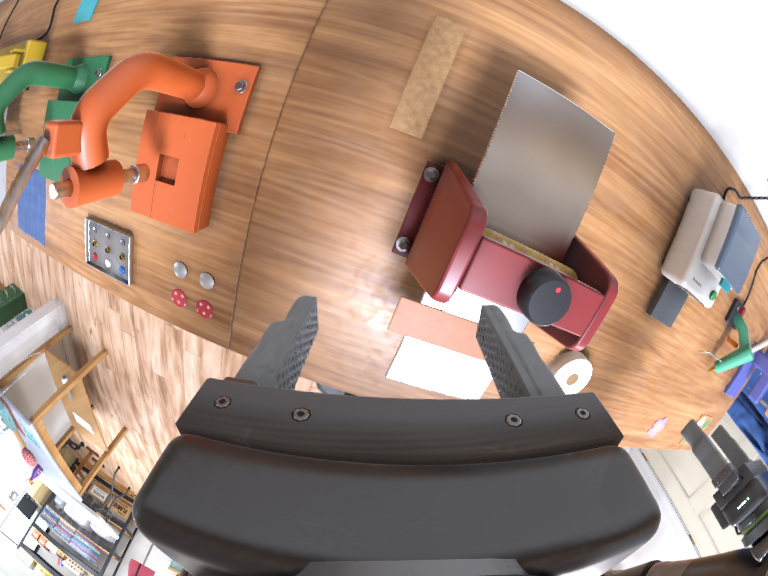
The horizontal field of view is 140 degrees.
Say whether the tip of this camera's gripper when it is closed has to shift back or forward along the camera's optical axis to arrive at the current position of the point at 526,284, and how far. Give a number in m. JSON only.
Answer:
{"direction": "forward", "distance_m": 0.036}

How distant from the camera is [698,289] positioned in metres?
0.316

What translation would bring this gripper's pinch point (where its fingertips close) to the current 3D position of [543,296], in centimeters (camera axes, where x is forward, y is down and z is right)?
(2.8, -1.0, 9.8)

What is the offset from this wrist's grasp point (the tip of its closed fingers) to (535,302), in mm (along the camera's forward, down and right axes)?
(30, -6, 93)

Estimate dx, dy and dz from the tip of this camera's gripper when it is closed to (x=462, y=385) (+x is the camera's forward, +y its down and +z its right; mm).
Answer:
(179, 96, 82)

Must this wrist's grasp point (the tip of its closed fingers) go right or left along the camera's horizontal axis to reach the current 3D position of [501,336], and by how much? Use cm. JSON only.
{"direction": "right", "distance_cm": 4.3}

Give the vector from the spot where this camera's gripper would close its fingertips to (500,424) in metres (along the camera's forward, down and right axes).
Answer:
(-0.097, 0.017, 0.020)

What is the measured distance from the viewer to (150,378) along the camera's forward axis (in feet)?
5.341

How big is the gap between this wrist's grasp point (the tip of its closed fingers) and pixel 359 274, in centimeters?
24.2

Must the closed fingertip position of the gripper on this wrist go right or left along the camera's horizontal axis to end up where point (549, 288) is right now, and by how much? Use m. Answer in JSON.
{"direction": "right", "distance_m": 0.102}

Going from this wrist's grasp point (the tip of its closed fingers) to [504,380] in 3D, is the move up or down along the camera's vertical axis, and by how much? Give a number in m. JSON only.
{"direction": "down", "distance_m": 0.022}

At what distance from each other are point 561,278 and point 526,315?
1.38 inches

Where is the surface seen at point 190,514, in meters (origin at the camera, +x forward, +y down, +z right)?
(0.038, 0.040, -0.034)

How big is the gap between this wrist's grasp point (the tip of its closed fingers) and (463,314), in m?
0.160

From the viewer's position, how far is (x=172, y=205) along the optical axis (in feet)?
1.073

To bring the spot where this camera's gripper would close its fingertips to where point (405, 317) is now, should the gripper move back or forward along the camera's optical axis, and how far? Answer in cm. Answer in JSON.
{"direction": "forward", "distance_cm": 14.3}

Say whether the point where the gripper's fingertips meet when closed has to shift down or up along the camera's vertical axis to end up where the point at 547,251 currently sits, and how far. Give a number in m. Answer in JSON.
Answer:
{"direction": "up", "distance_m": 0.051}

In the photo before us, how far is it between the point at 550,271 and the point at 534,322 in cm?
3.7

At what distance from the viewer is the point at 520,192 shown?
0.845 feet

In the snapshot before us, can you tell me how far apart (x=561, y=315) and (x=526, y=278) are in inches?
1.47
